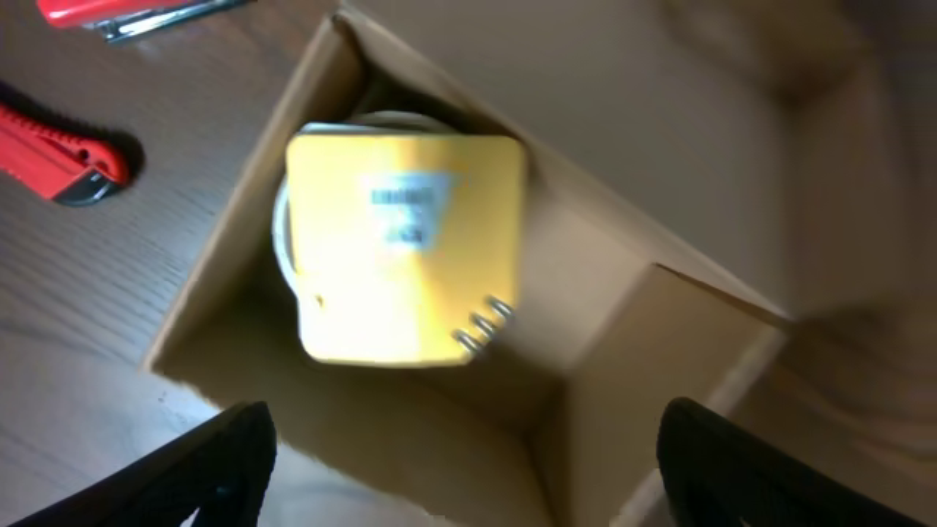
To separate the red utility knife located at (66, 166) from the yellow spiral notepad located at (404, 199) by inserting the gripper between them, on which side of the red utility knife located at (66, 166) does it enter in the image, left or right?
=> right
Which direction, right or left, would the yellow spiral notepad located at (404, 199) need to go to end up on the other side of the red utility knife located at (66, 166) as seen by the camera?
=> left
